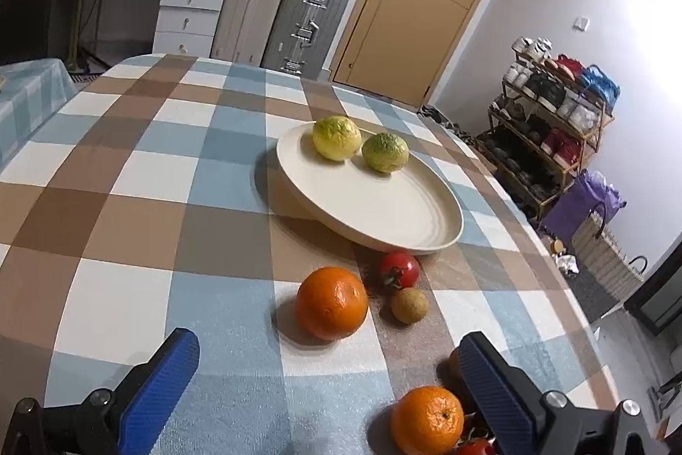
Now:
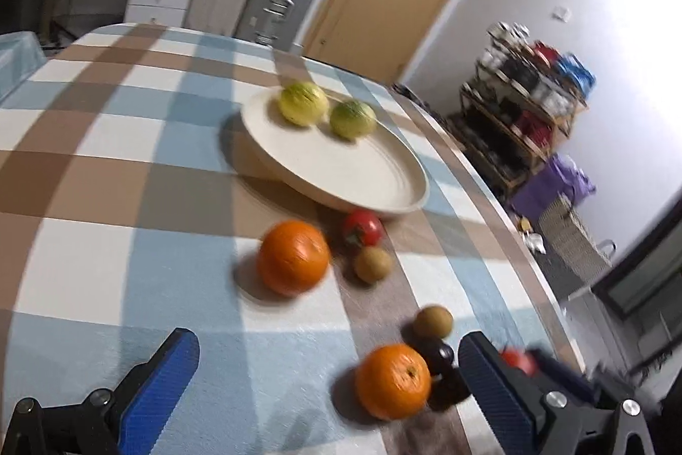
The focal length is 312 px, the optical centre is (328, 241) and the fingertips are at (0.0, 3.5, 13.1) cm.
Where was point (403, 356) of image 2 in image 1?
[438, 398]
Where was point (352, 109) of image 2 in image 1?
[385, 142]
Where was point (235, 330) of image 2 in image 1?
[274, 374]
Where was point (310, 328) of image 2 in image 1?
[348, 370]
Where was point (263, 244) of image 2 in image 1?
[302, 289]
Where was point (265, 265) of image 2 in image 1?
[304, 311]
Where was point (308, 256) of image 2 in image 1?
[347, 303]
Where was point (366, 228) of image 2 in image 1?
[403, 269]
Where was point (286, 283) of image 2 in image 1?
[326, 329]
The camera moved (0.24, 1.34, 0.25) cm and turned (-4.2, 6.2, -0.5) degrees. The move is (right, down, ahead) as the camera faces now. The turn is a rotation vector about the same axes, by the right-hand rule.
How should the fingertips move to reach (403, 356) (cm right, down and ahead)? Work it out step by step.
In image 1: (438, 398)
Lens distortion: too large to triangulate
Depth ≈ 15.3 cm
Right of the camera ≈ 3.9 cm
Down from the camera ≈ 6.1 cm
From the fingertips = (right, down, depth) - fingertips = (3.9, 6.1, 15.3) - (0.0, 3.5, 13.1) = (3.9, 2.6, 2.2) cm
If I closed now, would that point be between the fingertips? no
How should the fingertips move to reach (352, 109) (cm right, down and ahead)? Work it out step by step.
In image 1: (385, 142)
Lens distortion: too large to triangulate
Depth ≈ 32.5 cm
Right of the camera ≈ 2.7 cm
Down from the camera ≈ -14.7 cm
From the fingertips = (right, down, depth) - fingertips = (2.7, -14.7, 32.5) - (0.0, 3.5, 13.1) = (2.7, -18.2, 19.4) cm
If I closed now, would that point be between the fingertips? no
